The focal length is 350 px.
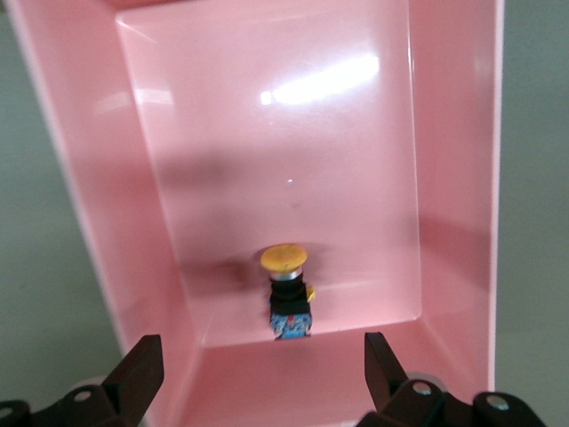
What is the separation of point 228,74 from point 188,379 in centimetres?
25.6

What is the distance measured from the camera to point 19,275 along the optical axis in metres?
0.312

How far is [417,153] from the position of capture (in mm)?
282

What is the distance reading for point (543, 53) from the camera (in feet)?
0.870

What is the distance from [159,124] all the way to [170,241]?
10.0cm

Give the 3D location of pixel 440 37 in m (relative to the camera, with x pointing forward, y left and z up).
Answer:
(0.224, -0.101, 0.117)

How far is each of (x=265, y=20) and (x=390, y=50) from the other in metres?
0.098

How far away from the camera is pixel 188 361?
309 mm

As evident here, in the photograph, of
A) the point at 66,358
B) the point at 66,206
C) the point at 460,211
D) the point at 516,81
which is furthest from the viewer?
the point at 66,358

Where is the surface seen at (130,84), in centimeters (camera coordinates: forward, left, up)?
(26.5, 12.1, 10.1)

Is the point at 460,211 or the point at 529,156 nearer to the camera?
the point at 460,211

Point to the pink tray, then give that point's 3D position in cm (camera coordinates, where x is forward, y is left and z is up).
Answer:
[449,159], at (23.9, -11.4, 3.9)

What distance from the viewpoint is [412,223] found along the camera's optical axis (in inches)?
11.92

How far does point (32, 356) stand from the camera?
1.102 ft

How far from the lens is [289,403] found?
26.6 cm

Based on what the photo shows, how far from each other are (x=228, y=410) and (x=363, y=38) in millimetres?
305

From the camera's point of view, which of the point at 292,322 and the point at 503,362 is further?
the point at 503,362

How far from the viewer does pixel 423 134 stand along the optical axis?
0.267 m
